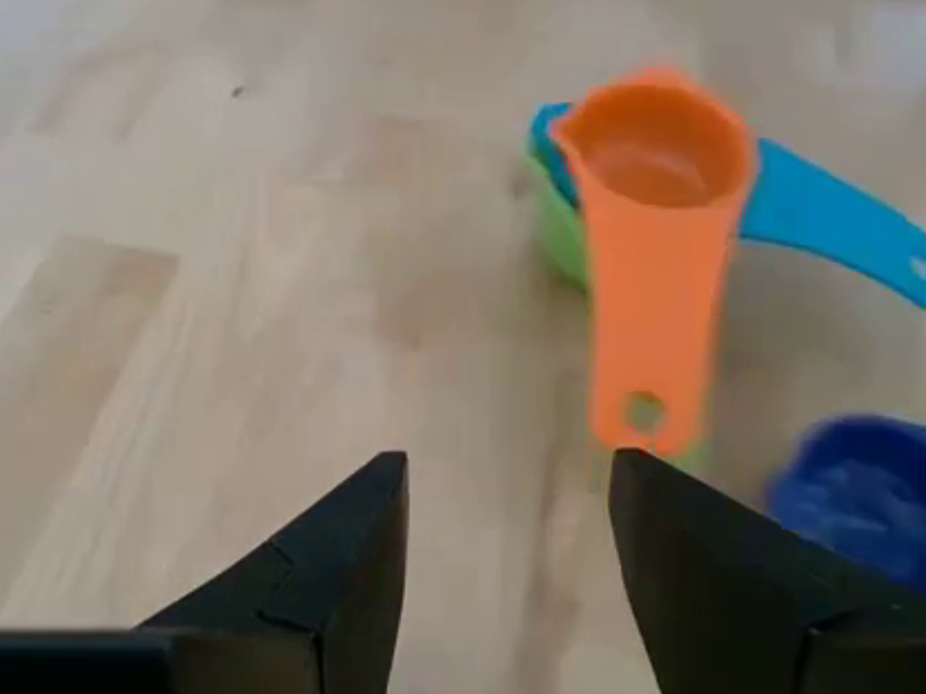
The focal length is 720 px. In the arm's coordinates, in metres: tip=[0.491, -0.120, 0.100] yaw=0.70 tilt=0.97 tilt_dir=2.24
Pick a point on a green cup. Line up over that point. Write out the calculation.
Green cup: at (553, 210)
Where the gripper would land: (472, 653)
Error right in the image ≈ 0.028 m
Error up in the image ≈ 0.134 m
Image right, in the arm's axes = (cos(yaw), sin(yaw)) = (cos(0.70), sin(0.70)) = (0.765, 0.644)
Image up, in the arm's axes = (-sin(yaw), cos(yaw)) = (-0.644, 0.765)
Move = error right · image right + error up · image up = 0.028 · (0.765, 0.644) + 0.134 · (-0.644, 0.765) = (-0.065, 0.121) m
Goal = tip + move = (0.491, -0.120) + (-0.065, 0.121) = (0.426, 0.001) m
Distance to move = √((-0.065)² + 0.121²) = 0.137 m
Lined up before moving (within 0.02 m)? 0.137 ≥ 0.02, so no
